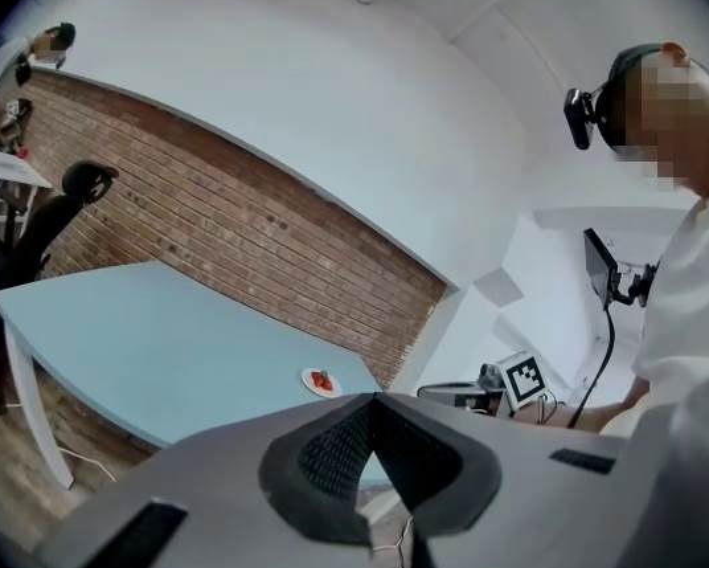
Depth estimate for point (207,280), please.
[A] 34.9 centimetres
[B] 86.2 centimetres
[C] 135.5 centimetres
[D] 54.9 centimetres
B
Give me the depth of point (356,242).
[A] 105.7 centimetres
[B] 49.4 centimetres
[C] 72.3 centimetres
A
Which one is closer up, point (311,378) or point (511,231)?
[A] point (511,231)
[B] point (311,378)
B
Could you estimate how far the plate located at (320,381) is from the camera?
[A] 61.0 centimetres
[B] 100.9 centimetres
A
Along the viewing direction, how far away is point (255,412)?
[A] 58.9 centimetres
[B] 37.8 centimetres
B
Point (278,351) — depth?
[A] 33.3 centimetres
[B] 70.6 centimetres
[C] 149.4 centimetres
B
